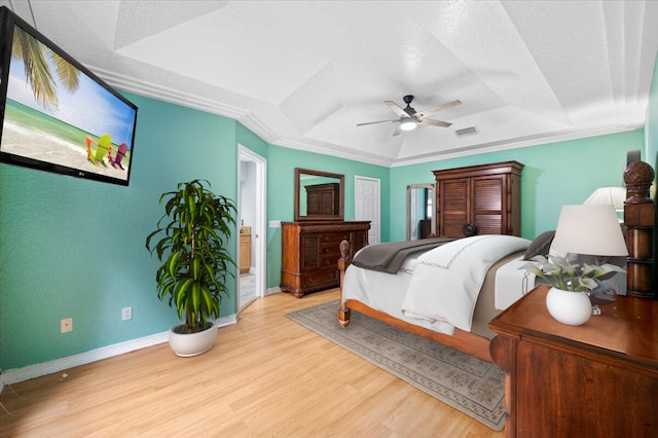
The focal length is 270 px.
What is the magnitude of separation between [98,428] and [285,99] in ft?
10.2

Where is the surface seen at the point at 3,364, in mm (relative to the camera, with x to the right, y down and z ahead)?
(-2307, 1031, 1911)

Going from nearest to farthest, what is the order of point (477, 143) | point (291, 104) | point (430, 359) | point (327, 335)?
point (430, 359)
point (327, 335)
point (291, 104)
point (477, 143)

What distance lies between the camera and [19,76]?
4.21 ft

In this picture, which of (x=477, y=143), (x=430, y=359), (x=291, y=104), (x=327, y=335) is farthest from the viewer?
(x=477, y=143)

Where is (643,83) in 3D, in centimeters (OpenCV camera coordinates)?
(289, -124, 248)

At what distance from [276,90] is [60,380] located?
3.08m

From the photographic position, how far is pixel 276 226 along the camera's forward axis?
427cm

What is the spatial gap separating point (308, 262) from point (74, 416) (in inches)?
111

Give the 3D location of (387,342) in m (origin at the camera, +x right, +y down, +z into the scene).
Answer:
(0.55, 1.17, 2.55)

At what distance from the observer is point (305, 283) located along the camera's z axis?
13.3 feet

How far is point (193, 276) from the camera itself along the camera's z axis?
7.43ft

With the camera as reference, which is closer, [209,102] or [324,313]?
[209,102]

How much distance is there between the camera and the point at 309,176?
470 cm

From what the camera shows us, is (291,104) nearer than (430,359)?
No

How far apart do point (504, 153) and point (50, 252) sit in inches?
230

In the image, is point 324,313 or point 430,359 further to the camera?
point 324,313

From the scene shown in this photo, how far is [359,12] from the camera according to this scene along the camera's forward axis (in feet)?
6.82

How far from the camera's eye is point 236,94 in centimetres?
275

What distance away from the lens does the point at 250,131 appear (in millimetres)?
3582

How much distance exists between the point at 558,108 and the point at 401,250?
2.80 metres

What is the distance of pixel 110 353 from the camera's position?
233 centimetres

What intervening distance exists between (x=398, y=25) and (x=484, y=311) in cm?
231
